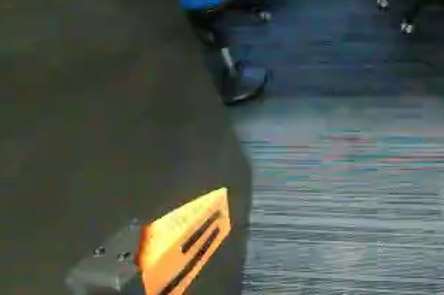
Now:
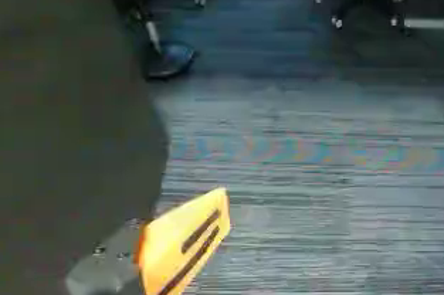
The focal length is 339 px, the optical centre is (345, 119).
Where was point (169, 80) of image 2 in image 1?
[246, 103]
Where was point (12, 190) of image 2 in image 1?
hidden
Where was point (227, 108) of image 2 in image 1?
[304, 131]
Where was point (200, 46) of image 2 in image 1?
[271, 65]
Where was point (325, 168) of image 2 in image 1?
[414, 196]
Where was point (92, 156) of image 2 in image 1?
hidden
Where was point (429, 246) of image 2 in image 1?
out of view
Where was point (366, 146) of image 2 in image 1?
out of view
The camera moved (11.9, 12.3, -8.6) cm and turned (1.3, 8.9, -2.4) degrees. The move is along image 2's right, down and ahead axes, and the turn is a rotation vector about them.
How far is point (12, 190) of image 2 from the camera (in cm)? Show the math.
In image 1: hidden, so can't triangulate
Depth by eye ≈ 53.1 cm
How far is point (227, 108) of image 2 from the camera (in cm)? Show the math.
In image 1: (304, 131)
Lens distortion: small
With the camera's turn undone = (304, 131) rotated by (-1.3, -8.9, 2.4) degrees = (248, 136)
Parallax in y = 136 - 108 = 28 px
Pixels from centre = 136 - 119 = 17 px
Depth = (focal length · move down - pixels from centre · move ahead) / parallax = (339 · 12.3 - 17 · (-8.6)) / 28 = (4169.7 - (-146.2)) / 28 = 4315.9 / 28 = 154.1 cm
